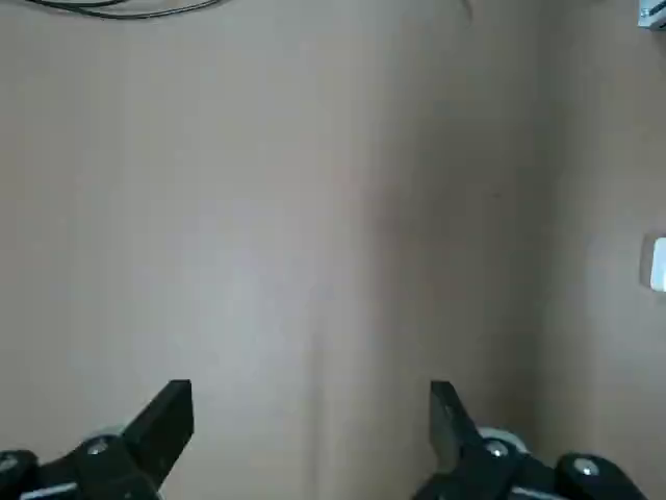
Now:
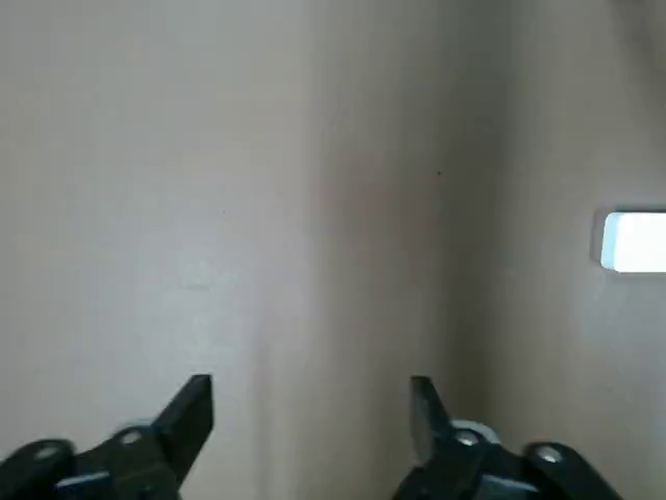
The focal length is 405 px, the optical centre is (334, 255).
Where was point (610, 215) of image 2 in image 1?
[658, 240]
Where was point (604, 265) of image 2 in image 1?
[654, 288]
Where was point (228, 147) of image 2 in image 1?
[311, 171]
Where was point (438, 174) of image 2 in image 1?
[495, 199]
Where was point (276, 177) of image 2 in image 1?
[351, 198]
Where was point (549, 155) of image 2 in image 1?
[599, 185]
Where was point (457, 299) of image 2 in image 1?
[510, 314]
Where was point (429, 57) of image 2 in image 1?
[489, 97]
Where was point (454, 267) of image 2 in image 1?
[508, 284]
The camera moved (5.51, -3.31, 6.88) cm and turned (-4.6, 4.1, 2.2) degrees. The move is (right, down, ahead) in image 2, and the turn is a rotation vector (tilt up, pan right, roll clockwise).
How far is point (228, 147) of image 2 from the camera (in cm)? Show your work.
Match in image 1: (311, 171)
Lens distortion: small
Corrected for the turn = (311, 171) rotated by (4.6, -4.1, -2.2) degrees = (277, 137)
Shift in x = 277 − 228 = 49 px
Pixels from centre = 277 − 334 = -57 px
Depth = (focal length × move right − pixels from centre × move ahead) ÷ shift = (405 × 5.51 − (-57) × 6.88) ÷ 49 = (2231.55 − (-392.16)) ÷ 49 = 2623.71 ÷ 49 = 53.5 cm
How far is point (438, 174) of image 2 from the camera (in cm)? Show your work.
Match in image 1: (495, 199)
Lens distortion: small
Corrected for the turn = (495, 199) rotated by (4.6, -4.1, -2.2) degrees = (462, 162)
Shift in x = 462 − 438 = 24 px
Pixels from centre = 462 − 334 = 128 px
Depth = (focal length × move right − pixels from centre × move ahead) ÷ shift = (405 × 5.51 − 128 × 6.88) ÷ 24 = (2231.55 − 880.64) ÷ 24 = 1350.91 ÷ 24 = 56.3 cm
